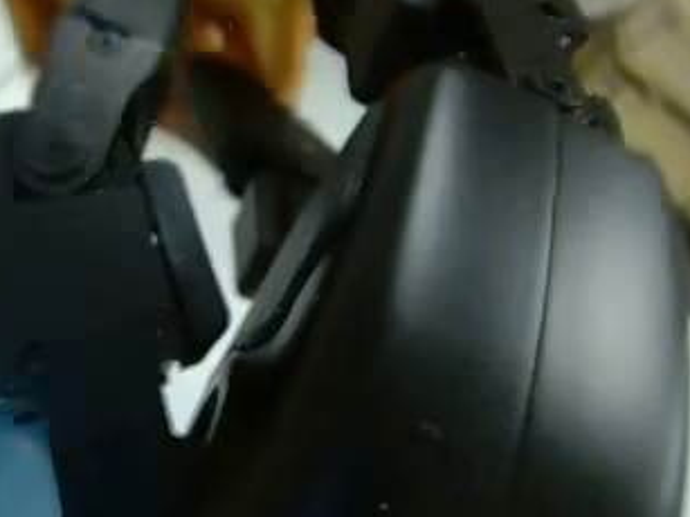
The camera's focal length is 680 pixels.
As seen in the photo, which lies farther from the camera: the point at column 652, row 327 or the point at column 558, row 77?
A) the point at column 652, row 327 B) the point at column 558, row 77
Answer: B)
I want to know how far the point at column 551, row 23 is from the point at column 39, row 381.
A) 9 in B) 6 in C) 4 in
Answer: C)
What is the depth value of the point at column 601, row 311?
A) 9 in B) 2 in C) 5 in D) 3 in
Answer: D)
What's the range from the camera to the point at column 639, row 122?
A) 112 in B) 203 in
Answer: A)
